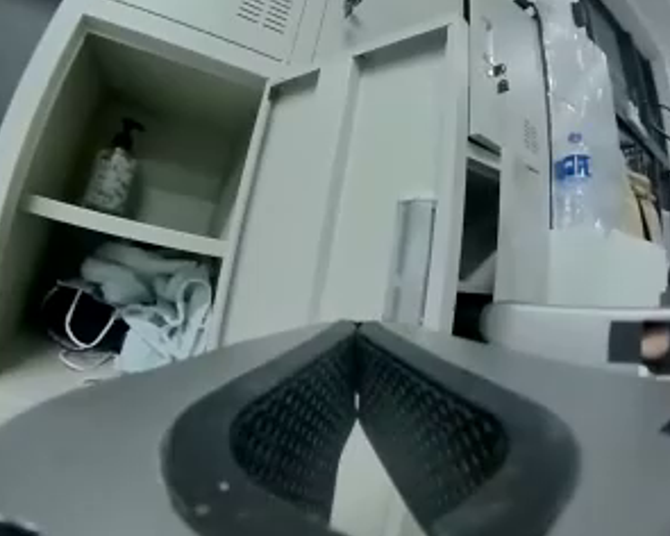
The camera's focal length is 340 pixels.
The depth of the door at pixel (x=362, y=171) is 27 cm.
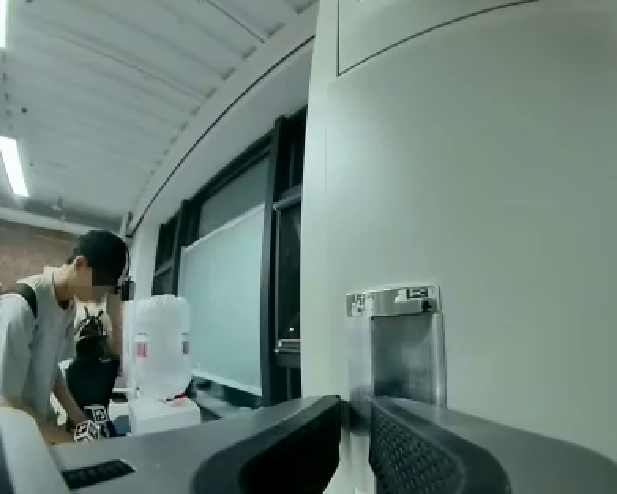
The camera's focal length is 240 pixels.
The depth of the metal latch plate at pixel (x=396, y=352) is 10 cm.
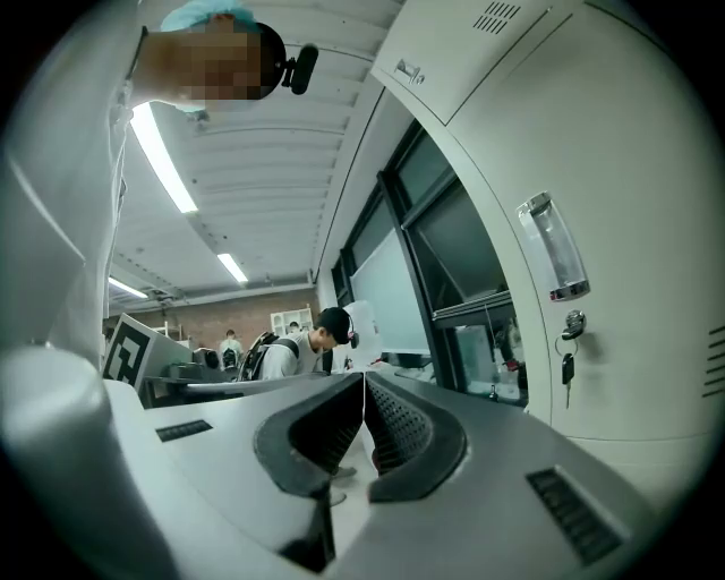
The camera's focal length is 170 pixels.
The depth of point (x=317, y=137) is 130 cm.
